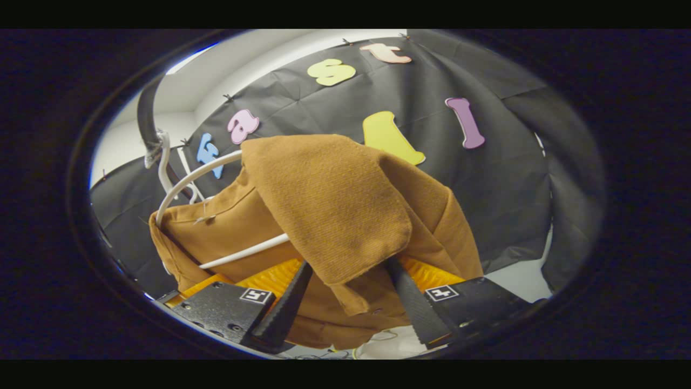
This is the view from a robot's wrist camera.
Q: Judging by depth only, is point 472,192 nearer to the viewer than point 339,217?
(a) No
(b) Yes
A: a
Q: How far back from the lens is point 268,294?
(a) 37mm
(b) 363mm
(c) 79mm
(d) 169mm
A: c
Q: Identify the one closer to the camera: point 408,86 or point 261,92.
(a) point 261,92
(b) point 408,86
A: b
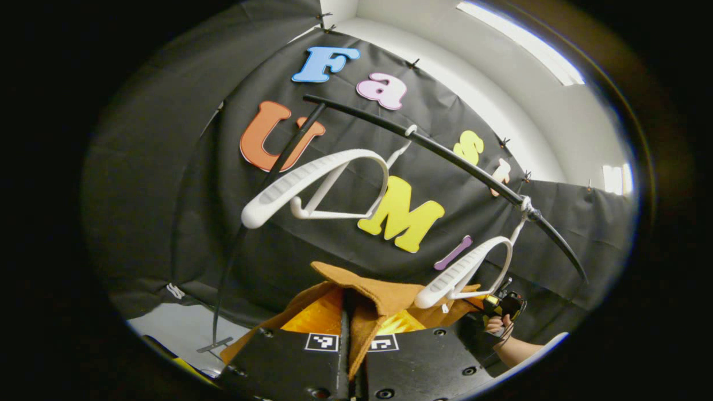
Q: Judging by depth only, is the black rail near 448,155 nearer to the viewer than point 322,247?
(a) Yes
(b) No
A: a
Q: How far back from the lens is point 367,265?
(a) 699mm
(b) 382mm
A: a
Q: Identify the one closer to the camera: point 313,104 or point 426,173.
(a) point 313,104
(b) point 426,173
A: a
